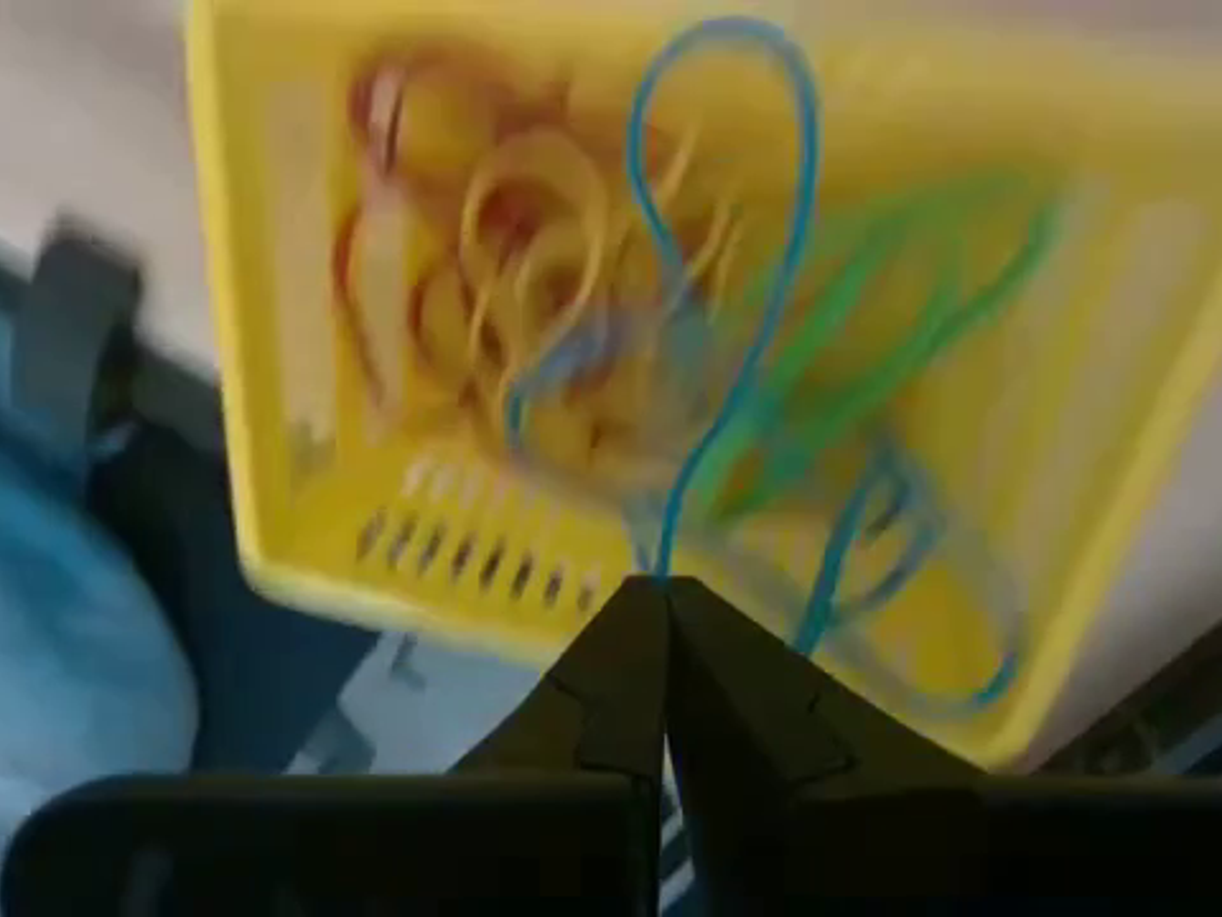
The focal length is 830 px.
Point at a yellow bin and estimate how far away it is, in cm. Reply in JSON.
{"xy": [1144, 177], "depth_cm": 12.9}
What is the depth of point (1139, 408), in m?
0.121
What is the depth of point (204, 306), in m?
0.213
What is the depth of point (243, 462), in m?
0.158
